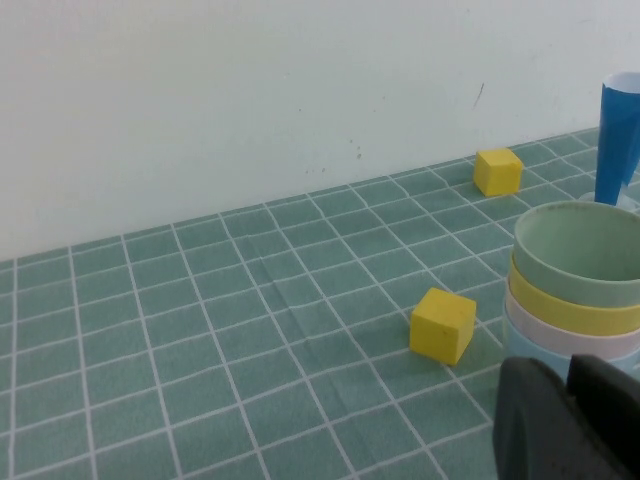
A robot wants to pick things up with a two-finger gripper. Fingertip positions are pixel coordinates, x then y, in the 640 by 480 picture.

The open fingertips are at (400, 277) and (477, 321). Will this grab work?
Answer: No

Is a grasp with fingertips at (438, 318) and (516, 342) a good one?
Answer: No

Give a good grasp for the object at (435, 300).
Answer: [[405, 324], [481, 350]]

